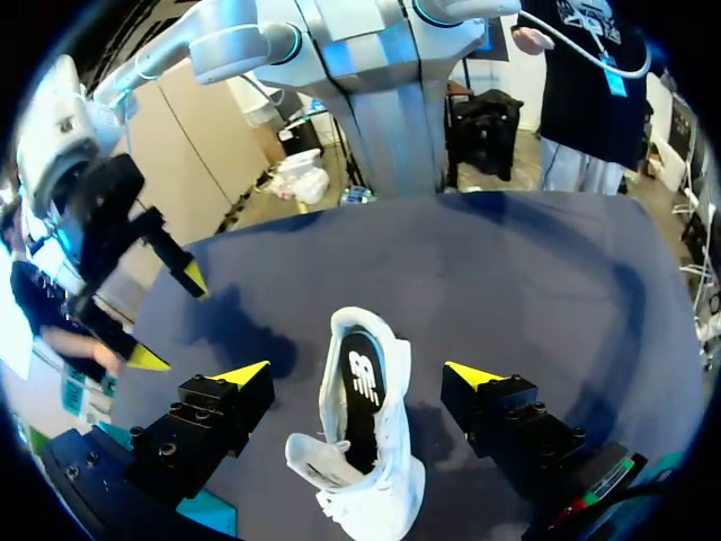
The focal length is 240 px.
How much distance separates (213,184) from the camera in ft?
6.729

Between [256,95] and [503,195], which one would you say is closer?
[503,195]

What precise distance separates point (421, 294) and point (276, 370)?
0.843 feet

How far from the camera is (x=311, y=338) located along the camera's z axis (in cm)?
36.0

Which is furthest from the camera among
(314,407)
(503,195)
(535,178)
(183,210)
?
(183,210)

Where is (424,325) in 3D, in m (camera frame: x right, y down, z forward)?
(0.093, 0.070, 0.324)

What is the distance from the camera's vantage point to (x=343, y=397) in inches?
9.50

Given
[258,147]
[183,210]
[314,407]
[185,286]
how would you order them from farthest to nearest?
[258,147], [183,210], [314,407], [185,286]

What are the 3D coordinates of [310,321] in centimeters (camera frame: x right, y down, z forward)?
(-7.9, 7.5, 38.0)

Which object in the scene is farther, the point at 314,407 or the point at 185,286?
the point at 314,407

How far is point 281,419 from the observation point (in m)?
0.290

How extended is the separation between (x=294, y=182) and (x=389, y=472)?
7.855ft

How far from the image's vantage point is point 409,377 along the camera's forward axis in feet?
0.934

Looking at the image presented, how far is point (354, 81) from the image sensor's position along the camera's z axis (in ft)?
1.502

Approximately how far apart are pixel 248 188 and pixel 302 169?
881 mm

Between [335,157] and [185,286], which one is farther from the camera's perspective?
[335,157]

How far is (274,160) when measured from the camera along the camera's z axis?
107.12 inches

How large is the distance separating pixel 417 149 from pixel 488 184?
125.4 centimetres

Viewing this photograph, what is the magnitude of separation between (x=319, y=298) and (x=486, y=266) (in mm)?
285

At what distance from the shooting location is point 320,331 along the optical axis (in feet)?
1.194

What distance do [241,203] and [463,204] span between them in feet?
8.640

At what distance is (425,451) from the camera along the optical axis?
22.2 centimetres

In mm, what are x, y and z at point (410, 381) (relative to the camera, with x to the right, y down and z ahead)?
(67, 137, 283)
